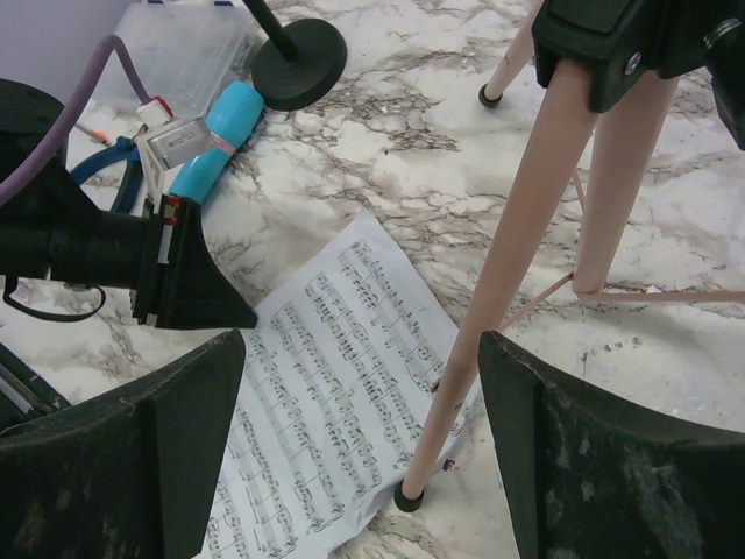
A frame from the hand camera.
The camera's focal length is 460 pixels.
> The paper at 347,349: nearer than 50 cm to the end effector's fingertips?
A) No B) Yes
B) Yes
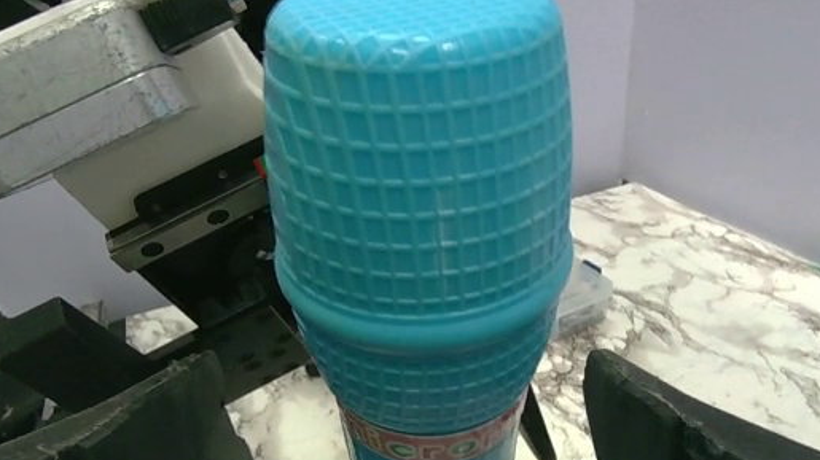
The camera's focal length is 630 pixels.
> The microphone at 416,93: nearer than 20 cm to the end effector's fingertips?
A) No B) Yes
B) Yes
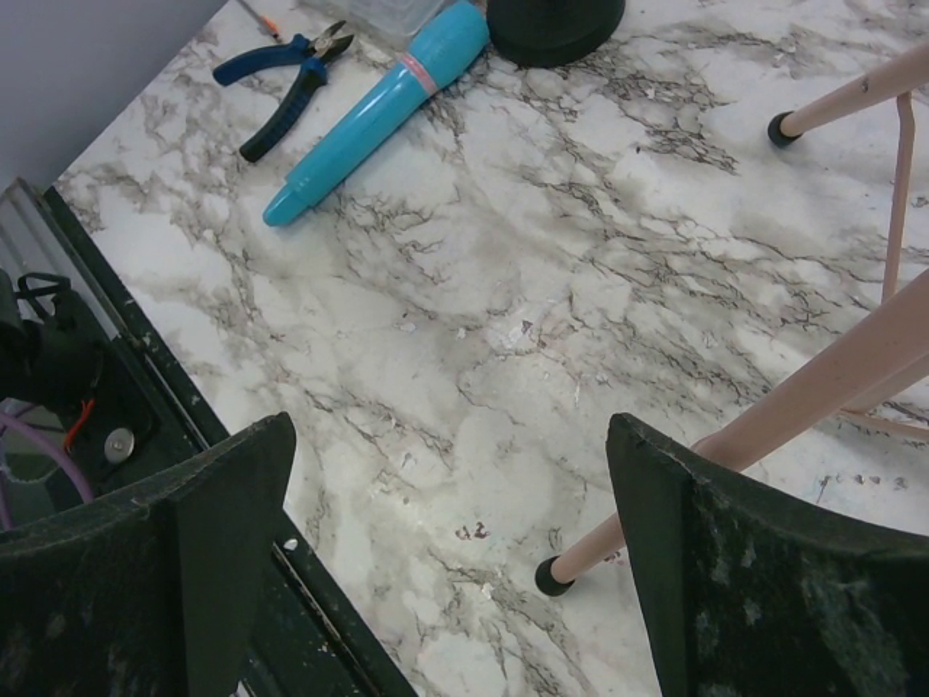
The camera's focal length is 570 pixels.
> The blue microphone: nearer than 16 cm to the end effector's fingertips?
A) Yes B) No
B) No
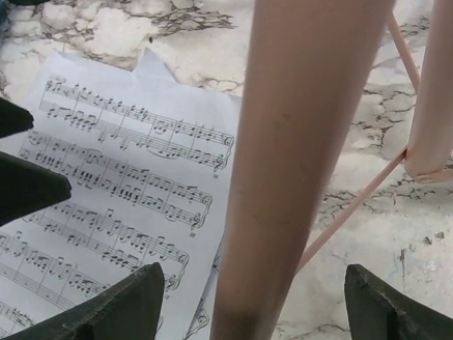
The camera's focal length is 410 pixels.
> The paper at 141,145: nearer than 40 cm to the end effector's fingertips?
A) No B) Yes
B) Yes
